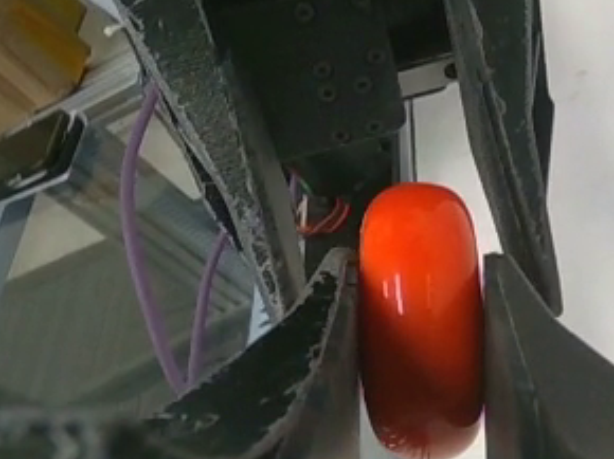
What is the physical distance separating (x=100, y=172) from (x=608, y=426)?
2.623ft

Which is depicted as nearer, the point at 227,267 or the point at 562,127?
the point at 562,127

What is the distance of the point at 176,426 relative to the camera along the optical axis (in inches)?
3.00

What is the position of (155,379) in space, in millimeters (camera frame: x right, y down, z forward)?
(-104, 105, 611)

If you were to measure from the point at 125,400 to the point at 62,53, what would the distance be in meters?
0.454

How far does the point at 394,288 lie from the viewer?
0.423 feet

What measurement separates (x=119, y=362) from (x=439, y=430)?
1.781 ft

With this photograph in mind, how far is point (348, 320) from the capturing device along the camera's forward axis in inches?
4.31

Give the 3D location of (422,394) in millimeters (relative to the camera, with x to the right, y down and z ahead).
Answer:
(18, 26, 129)

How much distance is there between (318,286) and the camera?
124 millimetres

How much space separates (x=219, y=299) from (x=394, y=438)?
0.472m

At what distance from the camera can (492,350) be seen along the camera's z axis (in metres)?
0.097

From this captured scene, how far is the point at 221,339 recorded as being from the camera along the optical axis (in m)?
0.576

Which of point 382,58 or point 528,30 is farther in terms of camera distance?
point 382,58

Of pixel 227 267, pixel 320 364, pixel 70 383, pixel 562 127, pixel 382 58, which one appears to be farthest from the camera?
pixel 70 383

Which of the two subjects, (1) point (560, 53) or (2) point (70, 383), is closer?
(1) point (560, 53)

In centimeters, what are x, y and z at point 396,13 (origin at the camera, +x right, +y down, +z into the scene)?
(2.4, -5.7, 21.4)

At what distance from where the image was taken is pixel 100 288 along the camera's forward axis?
71.4 centimetres

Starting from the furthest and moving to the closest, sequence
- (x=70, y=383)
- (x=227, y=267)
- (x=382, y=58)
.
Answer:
(x=70, y=383) → (x=227, y=267) → (x=382, y=58)

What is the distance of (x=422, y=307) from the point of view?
127 millimetres

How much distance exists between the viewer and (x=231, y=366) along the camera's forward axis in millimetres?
95

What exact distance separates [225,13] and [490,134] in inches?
2.97

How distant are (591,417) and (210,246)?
583 millimetres
